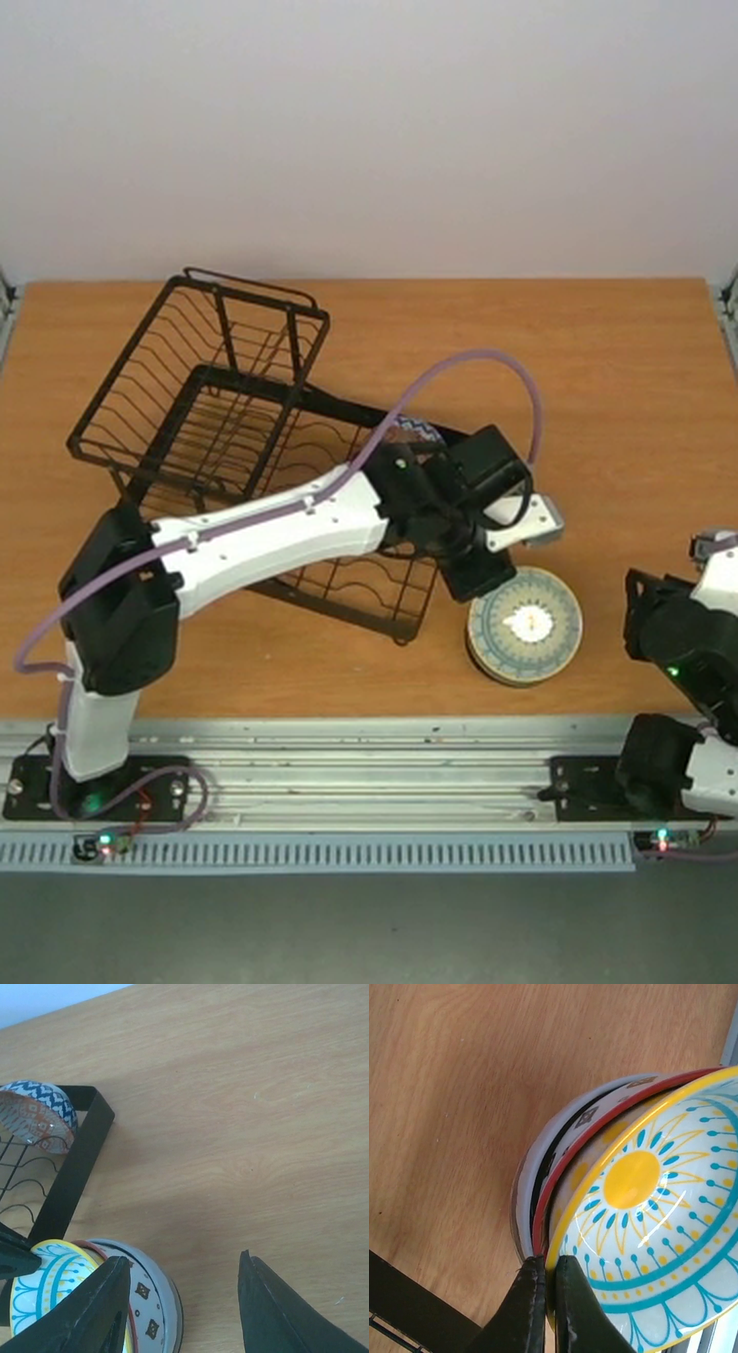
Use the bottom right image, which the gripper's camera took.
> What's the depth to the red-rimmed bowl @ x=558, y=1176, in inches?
About 3.9 in.
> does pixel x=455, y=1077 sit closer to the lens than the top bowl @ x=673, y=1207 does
No.
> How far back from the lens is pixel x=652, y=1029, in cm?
It's about 24.4 cm away.
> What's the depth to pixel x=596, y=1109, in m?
The depth is 0.105 m.
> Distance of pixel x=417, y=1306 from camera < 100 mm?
No.
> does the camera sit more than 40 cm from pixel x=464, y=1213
No.
